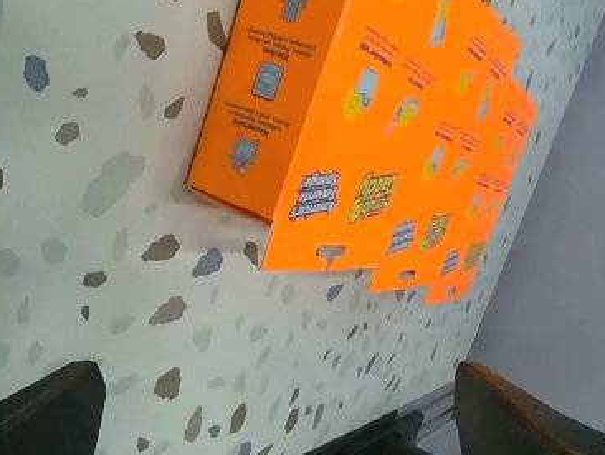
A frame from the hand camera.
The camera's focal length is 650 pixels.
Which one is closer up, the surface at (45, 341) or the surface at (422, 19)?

Of the surface at (422, 19) and the surface at (45, 341), the one nearer the lens is the surface at (45, 341).

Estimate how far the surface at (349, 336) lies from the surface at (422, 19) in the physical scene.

The direct distance between the surface at (422, 19) and the surface at (349, 336) works out to 23.9 centimeters.

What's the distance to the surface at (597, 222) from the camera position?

The camera is separated from the surface at (597, 222) by 77.0 centimeters.

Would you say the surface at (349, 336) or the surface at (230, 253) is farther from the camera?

Between the surface at (349, 336) and the surface at (230, 253), the one lying at greater depth is the surface at (349, 336).

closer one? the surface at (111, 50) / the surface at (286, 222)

For the surface at (111, 50) versus the surface at (286, 222), closer to the camera is the surface at (111, 50).

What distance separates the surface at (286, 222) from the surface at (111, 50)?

The actual distance between the surface at (286, 222) and the surface at (111, 50) is close to 8.0 centimeters.

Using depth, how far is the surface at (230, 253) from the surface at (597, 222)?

A straight line from the surface at (230, 253) to the surface at (597, 222) would be 62.1 centimeters long.

